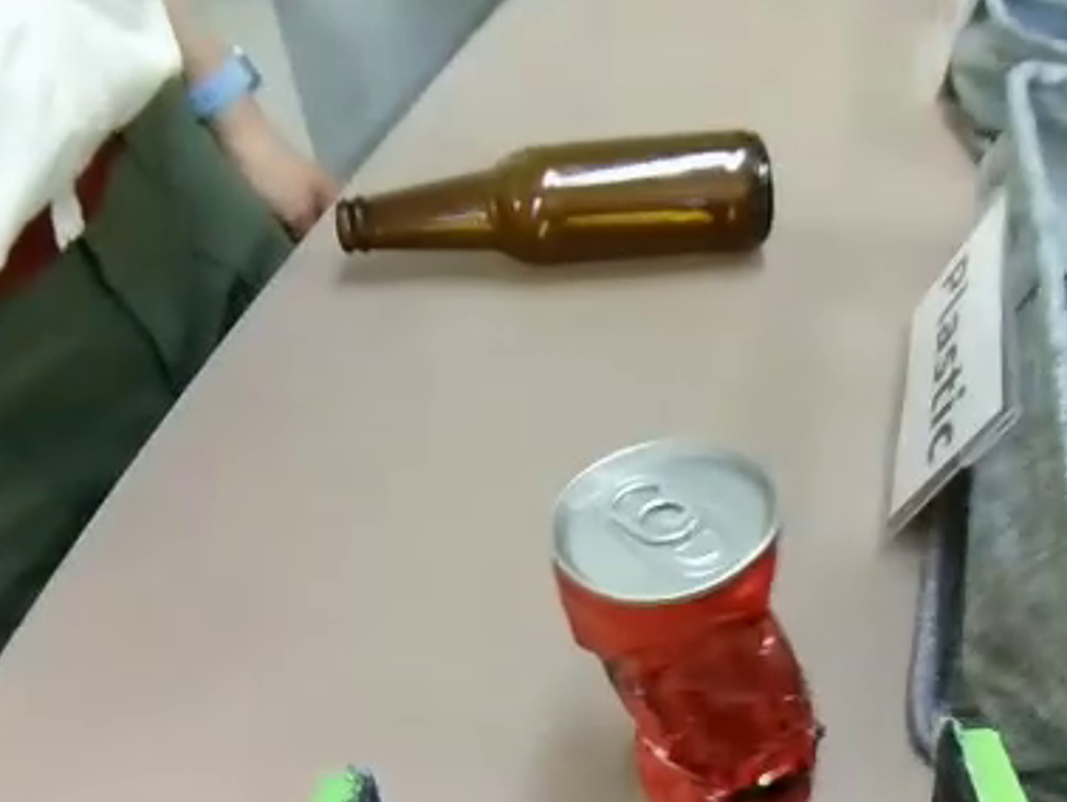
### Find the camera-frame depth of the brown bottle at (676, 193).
42.4 cm

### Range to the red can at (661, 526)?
21.8 cm

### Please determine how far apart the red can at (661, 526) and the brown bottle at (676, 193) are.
25.3 cm

